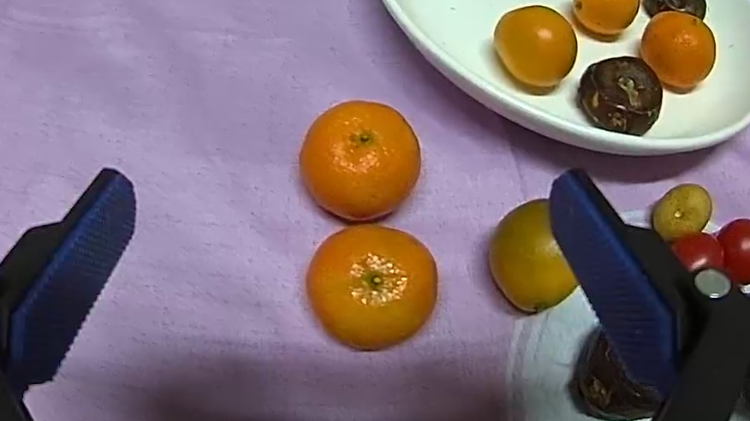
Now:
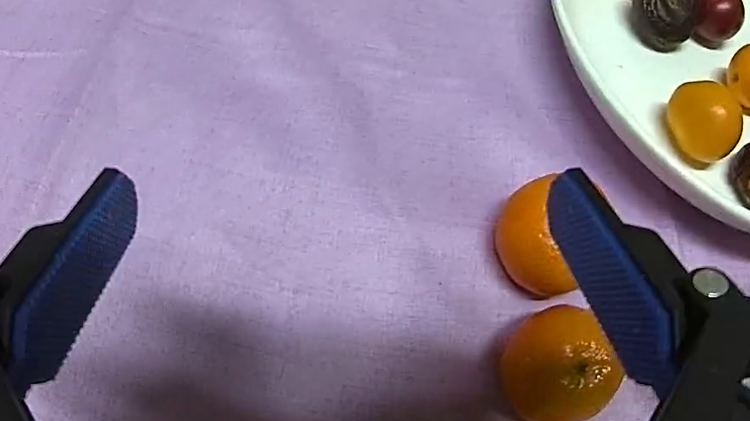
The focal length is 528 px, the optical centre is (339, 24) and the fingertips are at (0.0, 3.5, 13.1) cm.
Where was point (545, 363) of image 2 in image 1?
[337, 278]
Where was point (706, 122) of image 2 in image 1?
[531, 46]
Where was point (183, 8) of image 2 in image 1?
[49, 4]
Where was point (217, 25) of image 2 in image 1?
[75, 15]
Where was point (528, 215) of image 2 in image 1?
[316, 140]
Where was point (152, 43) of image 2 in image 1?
[23, 36]
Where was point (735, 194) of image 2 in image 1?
[582, 115]
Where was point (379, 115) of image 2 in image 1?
[210, 75]
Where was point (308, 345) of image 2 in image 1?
[135, 271]
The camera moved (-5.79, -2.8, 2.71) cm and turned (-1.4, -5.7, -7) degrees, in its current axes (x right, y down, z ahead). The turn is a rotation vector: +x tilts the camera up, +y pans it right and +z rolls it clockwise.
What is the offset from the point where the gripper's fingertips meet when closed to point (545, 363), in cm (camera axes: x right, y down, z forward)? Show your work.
Same point in image 1: (337, 278)
Lens distortion: too large to triangulate
Depth by eye ≈ 12.7 cm
Right of the camera ≈ 6.3 cm
Down from the camera ≈ 10.3 cm
Offset = (right, down, depth) − fingertips = (6.3, 10.3, 12.7) − (0.0, 3.5, 13.1) = (6.3, 6.8, -0.4) cm
Would the fingertips close on that exact spot? no
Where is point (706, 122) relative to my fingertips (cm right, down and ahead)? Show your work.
Same point in image 1: (531, 46)
Lens distortion: too large to triangulate
Depth by eye ≈ 19.1 cm
Right of the camera ≈ 16.4 cm
Down from the camera ≈ 4.4 cm
Offset = (right, down, depth) − fingertips = (16.4, 4.4, 19.1) − (0.0, 3.5, 13.1) = (16.4, 0.9, 6.0) cm
Would the fingertips close on that exact spot? no
